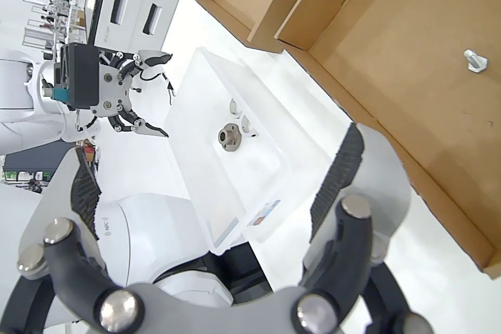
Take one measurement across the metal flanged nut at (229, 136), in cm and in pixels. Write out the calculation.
Actual size ≈ 5.3 cm
Opposite edges: (229, 123), (229, 151)
Size in the image = 151 − 123 = 28 px
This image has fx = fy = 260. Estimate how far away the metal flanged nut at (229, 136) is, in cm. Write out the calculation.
Distance from the camera = focal length × actual size / size in the image = 260 × 5.3 / 28 = 49.2 cm
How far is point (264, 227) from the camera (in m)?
0.398
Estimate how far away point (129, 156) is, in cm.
307.4
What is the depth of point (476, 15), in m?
0.222
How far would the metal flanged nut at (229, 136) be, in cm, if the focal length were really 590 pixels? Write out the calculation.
Distance from the camera = focal length × actual size / size in the image = 590 × 5.3 / 28 = 111.7 cm
